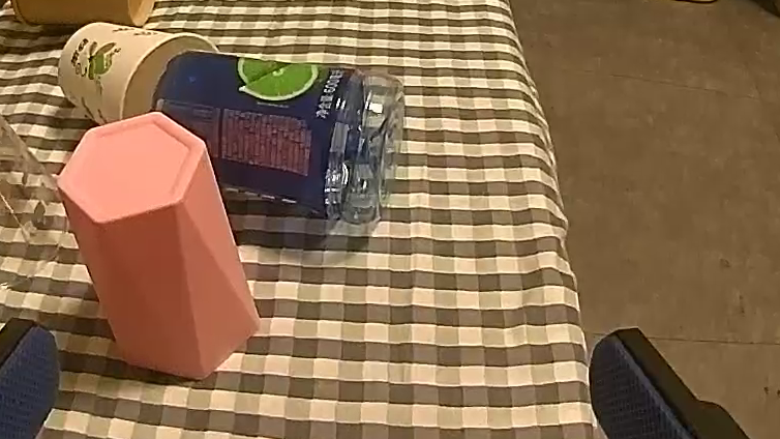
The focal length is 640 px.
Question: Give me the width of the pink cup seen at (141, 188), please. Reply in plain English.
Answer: About 5.3 cm.

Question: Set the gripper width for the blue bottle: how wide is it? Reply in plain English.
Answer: The blue bottle: about 6.0 cm.

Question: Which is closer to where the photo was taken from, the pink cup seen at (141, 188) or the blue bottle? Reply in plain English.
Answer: I'd say the pink cup.

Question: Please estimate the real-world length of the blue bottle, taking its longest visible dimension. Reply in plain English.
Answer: 11.3 cm end to end.

